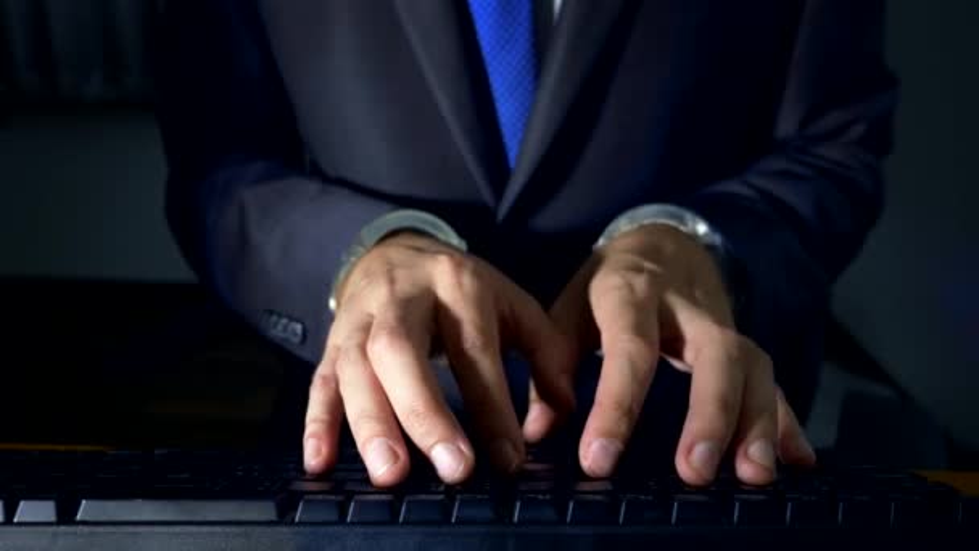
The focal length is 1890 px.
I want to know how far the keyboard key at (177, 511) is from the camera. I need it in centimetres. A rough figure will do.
81 centimetres
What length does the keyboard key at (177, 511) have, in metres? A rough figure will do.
0.09 metres
